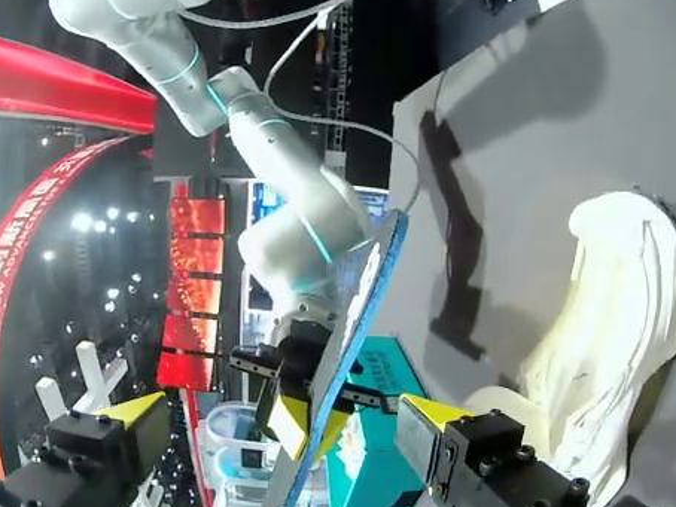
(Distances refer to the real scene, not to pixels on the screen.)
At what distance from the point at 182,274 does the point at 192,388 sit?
2.542 m

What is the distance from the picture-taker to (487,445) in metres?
0.063

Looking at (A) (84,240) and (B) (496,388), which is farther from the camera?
(A) (84,240)

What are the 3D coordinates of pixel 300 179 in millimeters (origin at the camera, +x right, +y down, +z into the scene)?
(-49, -100, 414)

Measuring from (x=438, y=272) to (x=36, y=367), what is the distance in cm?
519.3

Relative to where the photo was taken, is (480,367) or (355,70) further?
(355,70)

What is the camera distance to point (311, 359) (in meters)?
0.259

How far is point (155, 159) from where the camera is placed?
1991 millimetres

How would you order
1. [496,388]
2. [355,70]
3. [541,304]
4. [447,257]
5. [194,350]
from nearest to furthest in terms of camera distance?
[496,388] < [541,304] < [447,257] < [355,70] < [194,350]

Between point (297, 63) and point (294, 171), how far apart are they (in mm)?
2129

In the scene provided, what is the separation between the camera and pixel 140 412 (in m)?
0.070

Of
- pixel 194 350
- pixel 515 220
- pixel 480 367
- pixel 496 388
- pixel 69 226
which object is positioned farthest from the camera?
pixel 194 350

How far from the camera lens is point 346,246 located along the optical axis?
15.70 inches

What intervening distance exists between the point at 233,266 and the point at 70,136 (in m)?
3.859

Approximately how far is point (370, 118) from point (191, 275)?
15.881 feet

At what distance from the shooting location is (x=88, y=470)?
0.041 meters

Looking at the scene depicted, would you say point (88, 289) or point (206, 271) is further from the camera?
point (206, 271)

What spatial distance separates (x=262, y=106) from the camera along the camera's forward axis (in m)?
0.521

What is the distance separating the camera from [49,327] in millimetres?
3123

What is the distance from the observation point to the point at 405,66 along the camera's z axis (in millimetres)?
2113

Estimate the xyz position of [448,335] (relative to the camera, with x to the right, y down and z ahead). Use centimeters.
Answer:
(19.0, 13.3, 49.8)

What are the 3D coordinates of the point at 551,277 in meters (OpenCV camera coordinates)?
(0.230, 0.018, 0.280)

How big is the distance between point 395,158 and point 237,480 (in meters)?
5.490
